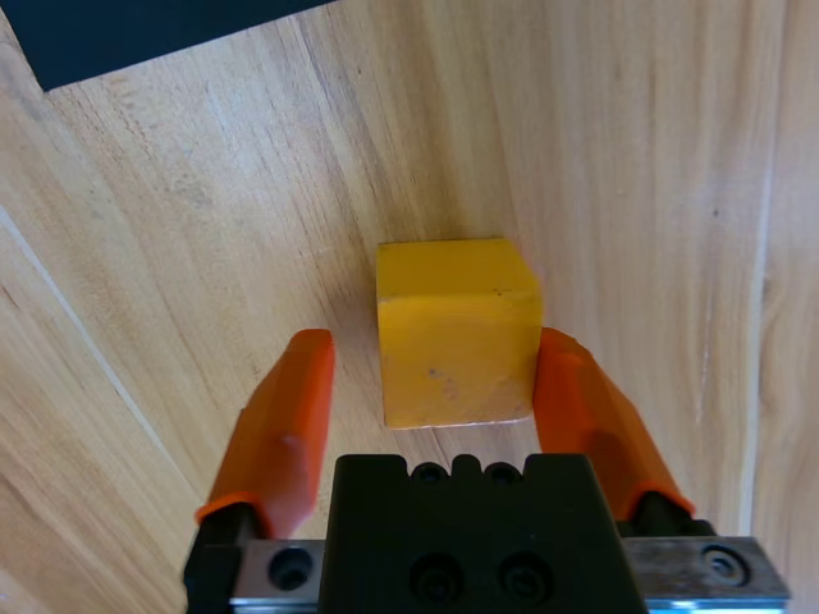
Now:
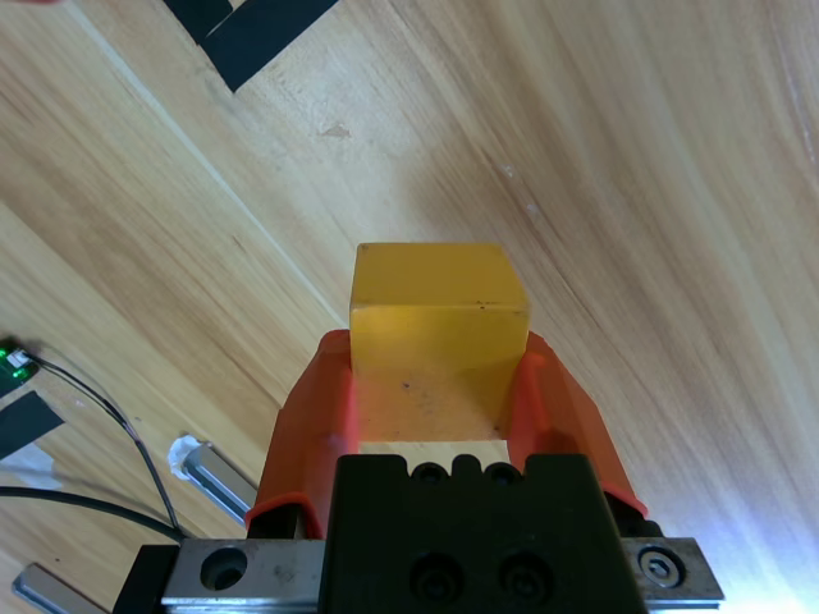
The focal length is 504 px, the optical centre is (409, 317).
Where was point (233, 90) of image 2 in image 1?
[45, 87]
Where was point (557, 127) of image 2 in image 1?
hidden
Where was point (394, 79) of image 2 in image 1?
[292, 158]
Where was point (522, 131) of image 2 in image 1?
hidden
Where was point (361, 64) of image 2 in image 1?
[252, 124]
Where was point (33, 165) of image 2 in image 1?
out of view
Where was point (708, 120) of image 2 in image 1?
[625, 316]
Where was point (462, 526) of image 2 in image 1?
on the gripper
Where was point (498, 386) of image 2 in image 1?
moved
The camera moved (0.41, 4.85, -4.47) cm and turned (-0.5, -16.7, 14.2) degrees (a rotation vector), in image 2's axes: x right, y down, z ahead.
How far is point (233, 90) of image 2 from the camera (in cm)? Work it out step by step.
Match in image 1: (45, 87)
Lens distortion: small
Corrected for the turn = (45, 87) rotated by (0.5, 16.7, -14.2) degrees = (196, 183)
Parallax in y = 183 - 90 = 93 px
Pixels from centre = 183 - 317 = -134 px
Depth = (focal length · move down - pixels from centre · move ahead) / parallax = (504 · 4.85 - (-134) · (-4.47)) / 93 = (2444.4 - 598.98) / 93 = 1845.42 / 93 = 19.8 cm
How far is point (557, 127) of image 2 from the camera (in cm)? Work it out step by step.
Match in image 1: hidden, so can't triangulate
Estimated depth ≈ 19.2 cm
